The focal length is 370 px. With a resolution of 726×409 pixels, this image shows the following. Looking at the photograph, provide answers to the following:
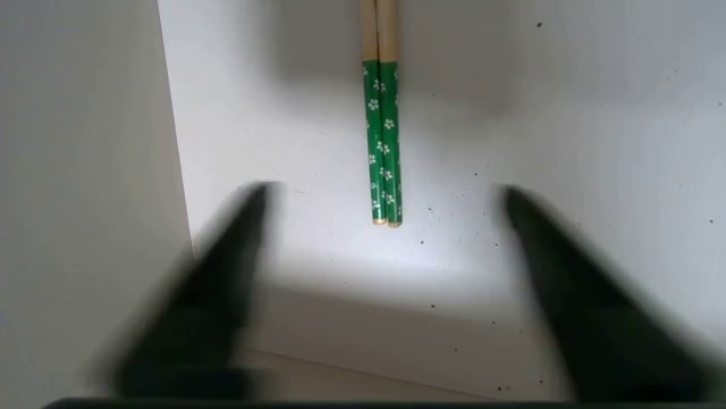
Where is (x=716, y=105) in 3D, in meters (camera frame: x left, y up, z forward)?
(-0.134, 0.038, 0.138)

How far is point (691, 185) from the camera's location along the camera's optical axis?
151 mm

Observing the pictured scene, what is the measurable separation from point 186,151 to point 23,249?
0.08 meters

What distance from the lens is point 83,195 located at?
13.9cm

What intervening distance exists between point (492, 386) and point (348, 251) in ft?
0.37

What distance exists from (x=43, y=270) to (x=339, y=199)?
116 mm

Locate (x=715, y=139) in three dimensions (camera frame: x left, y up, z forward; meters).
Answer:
(-0.137, 0.026, 0.143)

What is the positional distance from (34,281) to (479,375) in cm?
20.7

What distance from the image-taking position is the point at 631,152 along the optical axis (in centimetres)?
15.0

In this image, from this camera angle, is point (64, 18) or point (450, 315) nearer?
point (64, 18)

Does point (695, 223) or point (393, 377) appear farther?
point (393, 377)

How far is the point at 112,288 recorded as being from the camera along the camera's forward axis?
0.16 metres

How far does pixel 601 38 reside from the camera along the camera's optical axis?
138 mm

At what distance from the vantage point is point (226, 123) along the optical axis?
17.6 cm

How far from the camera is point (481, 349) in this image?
20.1cm

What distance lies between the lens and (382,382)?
22.0cm
